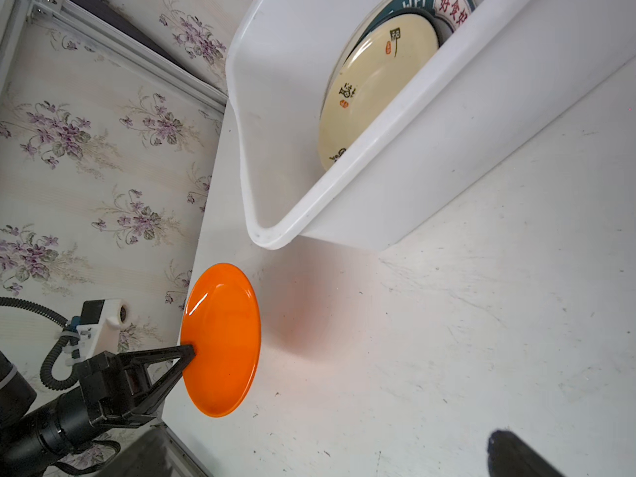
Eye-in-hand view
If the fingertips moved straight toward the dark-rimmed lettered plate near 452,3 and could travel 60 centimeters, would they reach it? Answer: yes
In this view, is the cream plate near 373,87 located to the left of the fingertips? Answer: no
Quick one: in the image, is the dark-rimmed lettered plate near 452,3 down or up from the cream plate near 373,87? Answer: up
